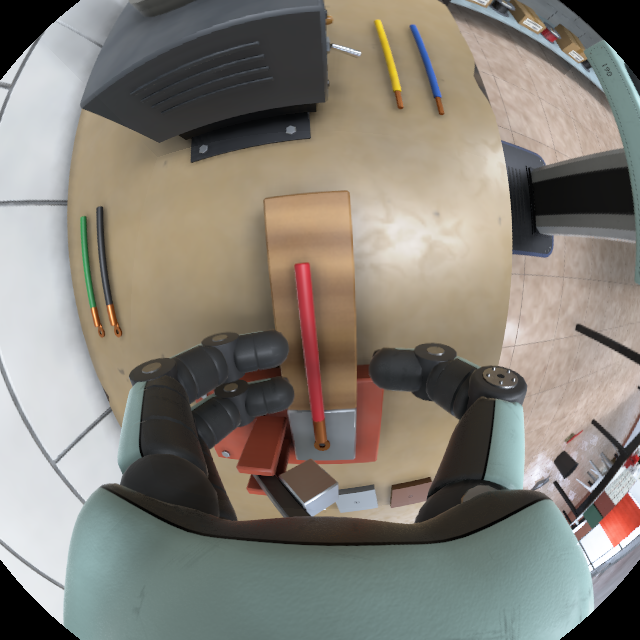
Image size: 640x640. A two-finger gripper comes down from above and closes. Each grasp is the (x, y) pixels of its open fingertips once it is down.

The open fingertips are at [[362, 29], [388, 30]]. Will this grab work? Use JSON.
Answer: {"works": false, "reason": "off_balance"}

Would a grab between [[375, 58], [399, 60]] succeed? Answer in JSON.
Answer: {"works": true}

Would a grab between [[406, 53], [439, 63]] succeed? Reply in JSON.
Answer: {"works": true}

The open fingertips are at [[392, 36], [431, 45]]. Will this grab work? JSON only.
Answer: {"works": false, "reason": "off_balance"}

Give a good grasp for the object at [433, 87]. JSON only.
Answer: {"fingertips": [[414, 62], [437, 67]]}

